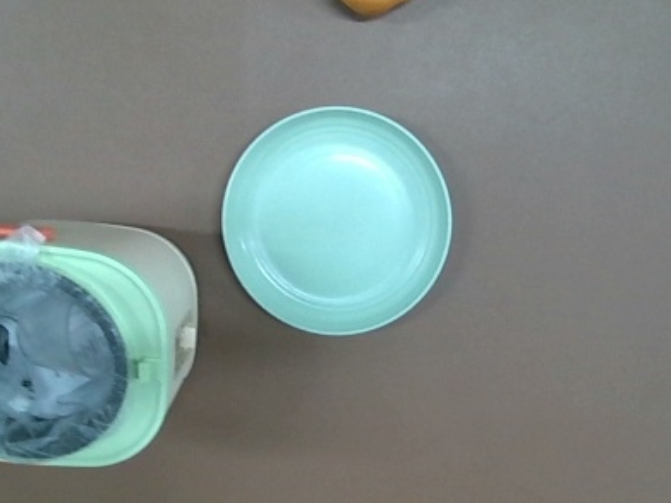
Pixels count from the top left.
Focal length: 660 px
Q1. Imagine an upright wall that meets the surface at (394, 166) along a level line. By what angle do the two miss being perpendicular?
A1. 16 degrees

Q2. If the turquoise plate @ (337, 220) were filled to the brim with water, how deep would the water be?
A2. 16 mm

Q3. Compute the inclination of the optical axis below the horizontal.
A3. 80 degrees

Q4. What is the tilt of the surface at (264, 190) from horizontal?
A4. 18 degrees

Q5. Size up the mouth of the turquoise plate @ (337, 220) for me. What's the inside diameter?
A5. 185 mm

